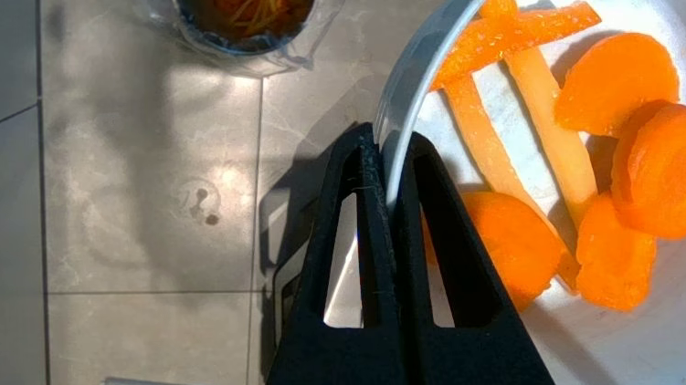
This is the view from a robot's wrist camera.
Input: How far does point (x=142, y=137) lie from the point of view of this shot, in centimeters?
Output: about 102.4 cm
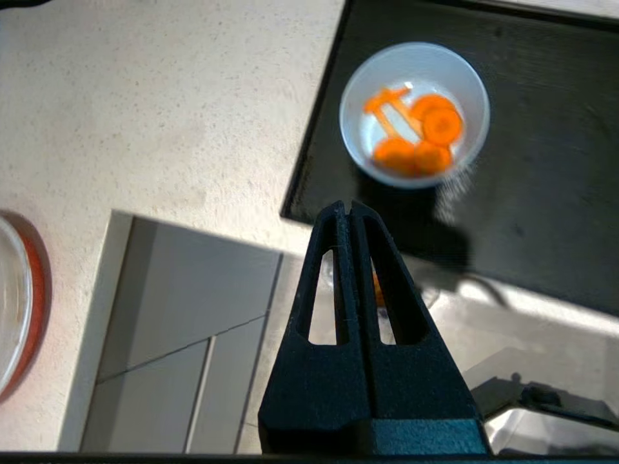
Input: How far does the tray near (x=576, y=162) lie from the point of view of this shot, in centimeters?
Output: about 35.4 cm
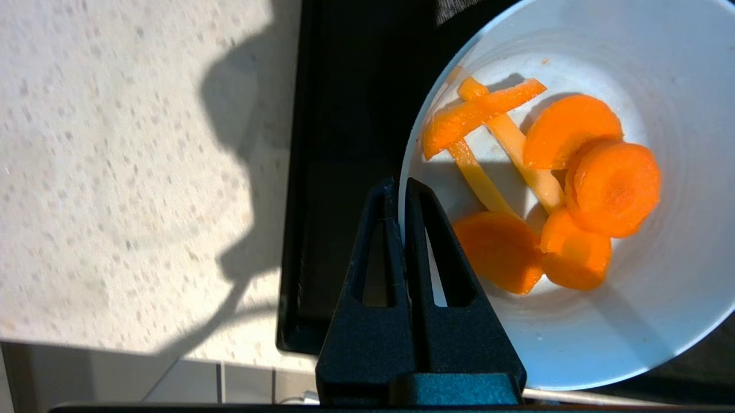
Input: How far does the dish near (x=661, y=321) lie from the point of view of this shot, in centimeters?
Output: about 14.1 cm
